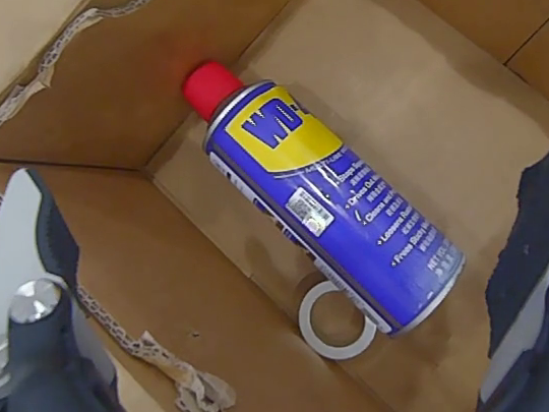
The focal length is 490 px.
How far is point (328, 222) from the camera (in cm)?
26.3
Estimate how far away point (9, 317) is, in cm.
7.8
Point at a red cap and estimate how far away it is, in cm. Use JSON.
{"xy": [210, 82], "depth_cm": 30.4}
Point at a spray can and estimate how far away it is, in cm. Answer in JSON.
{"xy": [395, 266], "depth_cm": 25.6}
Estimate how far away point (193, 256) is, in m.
0.30
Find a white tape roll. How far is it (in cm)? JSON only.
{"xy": [327, 351], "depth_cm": 30.6}
